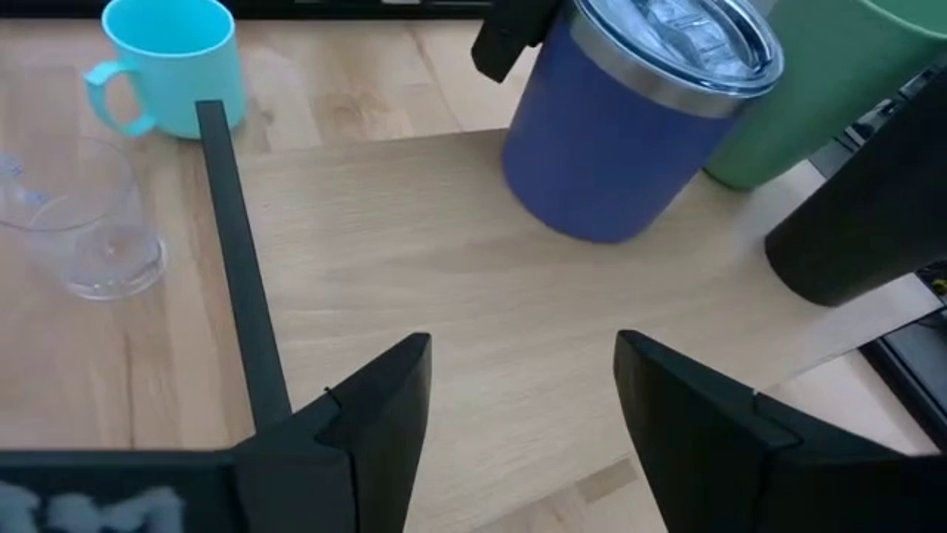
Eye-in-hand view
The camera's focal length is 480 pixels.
If a flashlight at the handle were aimed straight at the green cup, which way across the photo would its beam point, left or right?
right
Printed on a clear overhead transparency and flipped over, which side of the green cup would the handle show up on, left or right?
right
To slide the cyan mug toward the centre of the photo, which side of it should I push, right or left?
left
Suppose someone stood far beyond both objects, looking straight back toward the camera. Which would be nearer to them, the green cup or the handle?
the handle
